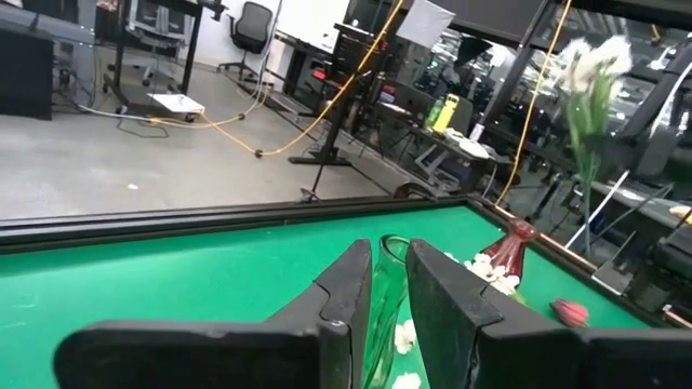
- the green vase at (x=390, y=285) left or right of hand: right
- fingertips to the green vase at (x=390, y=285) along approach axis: 8.6 cm
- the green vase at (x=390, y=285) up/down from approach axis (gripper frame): 6.8 cm down
